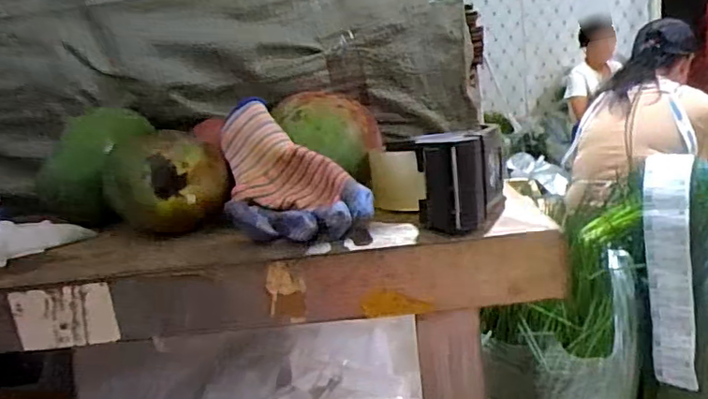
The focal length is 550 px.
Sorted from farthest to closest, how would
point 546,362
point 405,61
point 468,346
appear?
point 546,362
point 405,61
point 468,346

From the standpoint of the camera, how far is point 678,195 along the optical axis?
0.916 metres

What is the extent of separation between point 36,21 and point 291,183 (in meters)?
0.384

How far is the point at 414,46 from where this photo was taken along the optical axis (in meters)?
0.557

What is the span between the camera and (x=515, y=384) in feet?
2.954

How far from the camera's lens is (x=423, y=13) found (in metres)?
0.556

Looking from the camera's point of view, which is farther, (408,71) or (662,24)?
(662,24)

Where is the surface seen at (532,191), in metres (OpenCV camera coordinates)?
(0.679, -0.030, 2.093)

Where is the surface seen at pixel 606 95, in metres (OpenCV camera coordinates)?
(0.693, -0.287, 1.509)

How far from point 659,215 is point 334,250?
30.35 inches

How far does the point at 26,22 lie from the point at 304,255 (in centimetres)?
46.1

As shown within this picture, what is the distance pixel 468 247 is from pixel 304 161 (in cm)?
14.2

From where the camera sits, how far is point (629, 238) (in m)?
0.992

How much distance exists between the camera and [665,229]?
92.3 centimetres

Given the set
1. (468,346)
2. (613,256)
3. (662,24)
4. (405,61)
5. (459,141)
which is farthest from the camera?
(662,24)

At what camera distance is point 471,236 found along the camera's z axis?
0.356m

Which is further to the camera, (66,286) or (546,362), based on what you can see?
(546,362)

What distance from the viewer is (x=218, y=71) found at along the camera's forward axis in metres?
0.569

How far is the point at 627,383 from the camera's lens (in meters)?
0.929

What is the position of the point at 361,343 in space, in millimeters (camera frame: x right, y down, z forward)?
(11, 221, 845)

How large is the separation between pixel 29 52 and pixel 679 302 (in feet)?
3.299

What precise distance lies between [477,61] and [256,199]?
0.907 feet

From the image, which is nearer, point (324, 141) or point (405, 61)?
point (324, 141)
